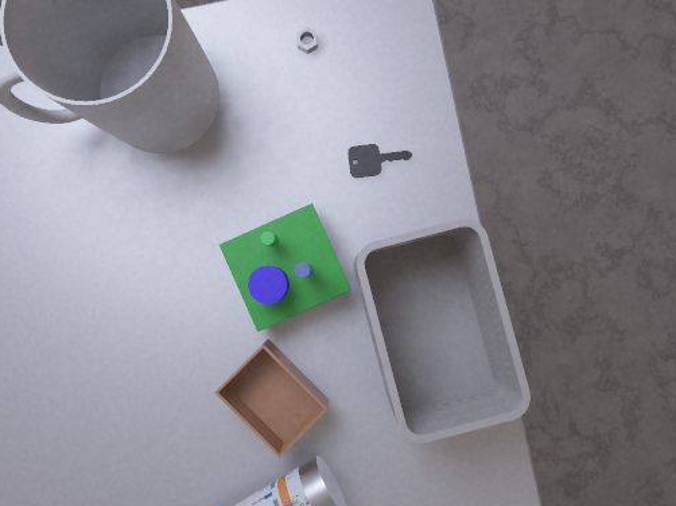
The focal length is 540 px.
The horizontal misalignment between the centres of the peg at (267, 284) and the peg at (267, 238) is 0.032 m.
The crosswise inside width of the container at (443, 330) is 0.078 m.
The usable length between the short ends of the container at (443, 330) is 0.124 m.
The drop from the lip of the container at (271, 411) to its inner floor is 0.029 m.
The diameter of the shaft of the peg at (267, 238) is 0.009 m.
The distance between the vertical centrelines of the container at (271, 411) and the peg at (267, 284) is 0.085 m.
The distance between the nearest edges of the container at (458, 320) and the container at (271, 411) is 0.044 m.
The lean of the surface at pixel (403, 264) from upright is 90°.
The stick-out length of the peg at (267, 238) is 0.027 m.
